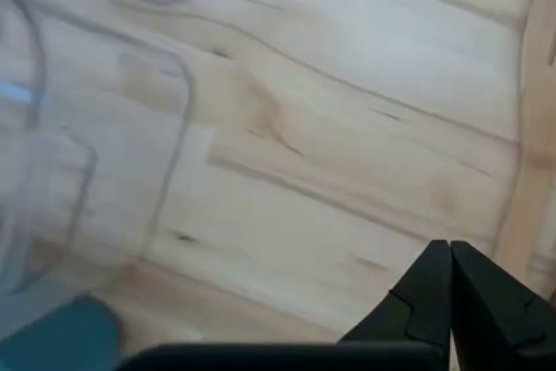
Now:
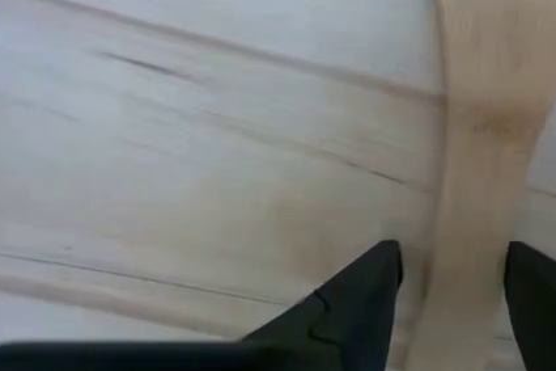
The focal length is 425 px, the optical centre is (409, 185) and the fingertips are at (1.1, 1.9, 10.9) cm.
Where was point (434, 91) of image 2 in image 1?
[516, 140]
